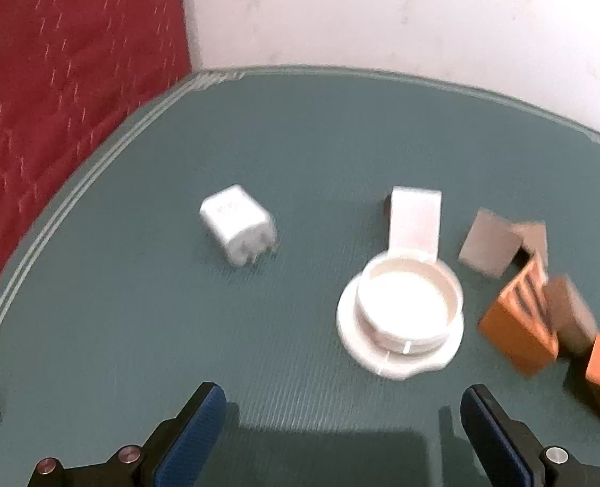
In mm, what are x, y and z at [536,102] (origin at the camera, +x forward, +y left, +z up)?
(410, -380, 260)

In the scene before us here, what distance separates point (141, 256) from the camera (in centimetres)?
20.4

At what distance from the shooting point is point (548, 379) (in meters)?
0.12

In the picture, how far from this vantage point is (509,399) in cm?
12.2

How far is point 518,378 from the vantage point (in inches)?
5.08

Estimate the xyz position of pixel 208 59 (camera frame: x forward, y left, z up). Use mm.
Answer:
(531, 179, 351)

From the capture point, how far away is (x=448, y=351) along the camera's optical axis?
0.453 feet

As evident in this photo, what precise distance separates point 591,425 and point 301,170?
0.27 metres

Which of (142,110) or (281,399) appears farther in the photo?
(142,110)

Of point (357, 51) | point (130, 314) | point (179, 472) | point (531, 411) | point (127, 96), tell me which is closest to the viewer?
point (179, 472)

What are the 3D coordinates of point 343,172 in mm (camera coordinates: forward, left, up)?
(252, -33, 56)

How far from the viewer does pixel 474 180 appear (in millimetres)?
245

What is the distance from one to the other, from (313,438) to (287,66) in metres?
0.51

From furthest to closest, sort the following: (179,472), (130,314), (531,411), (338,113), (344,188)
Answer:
(338,113), (344,188), (130,314), (531,411), (179,472)

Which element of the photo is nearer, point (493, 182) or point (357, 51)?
point (493, 182)

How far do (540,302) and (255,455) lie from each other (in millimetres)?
147

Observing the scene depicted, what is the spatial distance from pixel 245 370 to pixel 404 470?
8.6 centimetres

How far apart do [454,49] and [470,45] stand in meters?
0.03

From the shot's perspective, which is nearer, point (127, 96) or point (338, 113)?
point (338, 113)

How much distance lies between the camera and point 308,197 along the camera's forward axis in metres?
0.23

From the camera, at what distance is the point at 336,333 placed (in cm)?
15.7

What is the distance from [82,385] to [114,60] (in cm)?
38.3

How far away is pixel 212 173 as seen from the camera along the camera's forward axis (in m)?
0.26
